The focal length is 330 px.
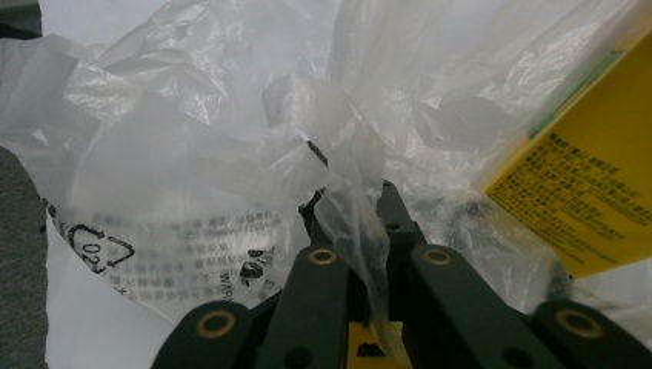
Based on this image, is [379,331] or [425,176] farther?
[425,176]

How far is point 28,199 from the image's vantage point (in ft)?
2.60

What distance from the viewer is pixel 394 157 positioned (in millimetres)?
138

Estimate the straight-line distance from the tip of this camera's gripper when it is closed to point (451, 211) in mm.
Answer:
35

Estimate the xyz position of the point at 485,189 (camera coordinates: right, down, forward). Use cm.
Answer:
(5.3, 0.2, 11.1)

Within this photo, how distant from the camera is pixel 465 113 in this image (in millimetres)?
153

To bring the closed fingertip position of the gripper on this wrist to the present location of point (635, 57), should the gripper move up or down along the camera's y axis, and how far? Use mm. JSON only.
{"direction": "up", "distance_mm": 35}

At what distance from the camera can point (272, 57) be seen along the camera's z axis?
0.17 m

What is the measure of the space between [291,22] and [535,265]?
0.546 ft

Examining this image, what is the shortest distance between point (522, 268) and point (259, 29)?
0.17m

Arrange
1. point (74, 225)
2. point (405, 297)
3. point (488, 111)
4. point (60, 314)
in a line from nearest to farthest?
point (405, 297) → point (74, 225) → point (60, 314) → point (488, 111)

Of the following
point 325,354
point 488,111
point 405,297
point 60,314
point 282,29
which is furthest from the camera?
point 282,29

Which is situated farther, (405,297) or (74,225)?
(74,225)

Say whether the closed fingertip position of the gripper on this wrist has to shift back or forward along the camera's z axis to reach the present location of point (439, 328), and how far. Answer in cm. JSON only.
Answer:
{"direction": "back", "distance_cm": 5.4}

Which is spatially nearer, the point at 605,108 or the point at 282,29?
the point at 605,108

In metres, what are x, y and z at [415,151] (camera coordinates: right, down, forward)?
(0.038, -0.014, 0.144)

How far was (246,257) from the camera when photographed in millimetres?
98

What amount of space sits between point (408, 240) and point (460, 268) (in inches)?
0.58

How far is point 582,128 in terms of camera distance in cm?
8.7

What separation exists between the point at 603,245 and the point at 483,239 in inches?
1.45

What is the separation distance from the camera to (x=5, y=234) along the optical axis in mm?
753

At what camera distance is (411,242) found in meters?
0.08

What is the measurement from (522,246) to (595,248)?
2.7 cm

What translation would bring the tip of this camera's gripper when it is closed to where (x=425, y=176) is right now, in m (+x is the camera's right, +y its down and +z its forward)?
(0.030, -0.011, 0.019)

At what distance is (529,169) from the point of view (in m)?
0.11

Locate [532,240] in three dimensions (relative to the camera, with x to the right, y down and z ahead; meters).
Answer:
(0.064, 0.017, 0.102)

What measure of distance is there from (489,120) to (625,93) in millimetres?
73
